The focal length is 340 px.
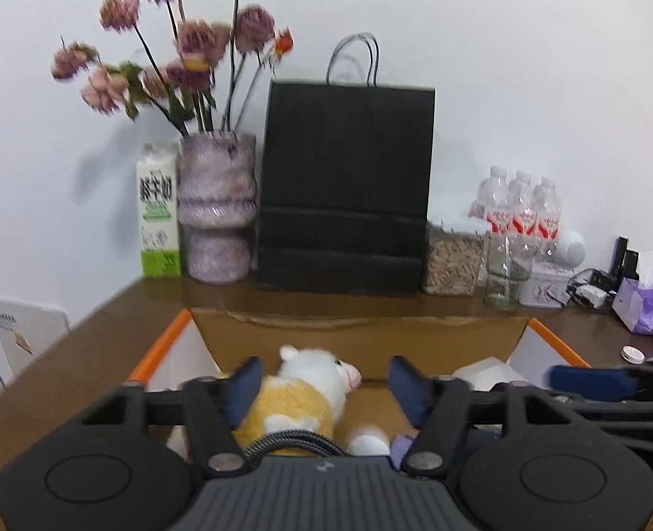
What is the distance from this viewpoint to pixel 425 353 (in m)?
0.296

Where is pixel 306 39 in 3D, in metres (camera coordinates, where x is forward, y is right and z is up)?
(0.520, -0.036, 0.412)

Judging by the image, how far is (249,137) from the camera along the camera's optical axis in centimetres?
49.8

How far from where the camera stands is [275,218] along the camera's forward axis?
509 mm

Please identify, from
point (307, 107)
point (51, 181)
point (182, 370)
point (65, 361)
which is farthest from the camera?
point (51, 181)

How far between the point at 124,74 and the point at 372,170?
403mm

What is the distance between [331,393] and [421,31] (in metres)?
0.623

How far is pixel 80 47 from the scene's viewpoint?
1.154 ft

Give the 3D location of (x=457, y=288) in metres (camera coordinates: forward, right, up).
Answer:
(0.539, 0.220, -0.037)

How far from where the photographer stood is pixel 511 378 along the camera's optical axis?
248mm

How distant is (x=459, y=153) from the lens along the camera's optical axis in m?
0.576

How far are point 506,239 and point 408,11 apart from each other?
463 millimetres

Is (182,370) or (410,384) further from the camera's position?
(182,370)

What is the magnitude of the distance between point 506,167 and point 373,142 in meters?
0.299

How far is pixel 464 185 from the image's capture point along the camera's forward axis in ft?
1.947

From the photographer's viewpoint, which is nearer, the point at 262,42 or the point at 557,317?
the point at 262,42

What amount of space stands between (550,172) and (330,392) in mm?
642

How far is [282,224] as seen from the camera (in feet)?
1.675

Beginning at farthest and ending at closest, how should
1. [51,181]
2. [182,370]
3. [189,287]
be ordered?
[51,181] → [189,287] → [182,370]

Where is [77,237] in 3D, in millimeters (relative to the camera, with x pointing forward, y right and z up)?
(640, -582, 73)

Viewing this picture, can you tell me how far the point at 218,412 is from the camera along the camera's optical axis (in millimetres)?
78

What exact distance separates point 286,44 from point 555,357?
0.441m

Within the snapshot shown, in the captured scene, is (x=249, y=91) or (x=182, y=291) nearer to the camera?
(x=182, y=291)
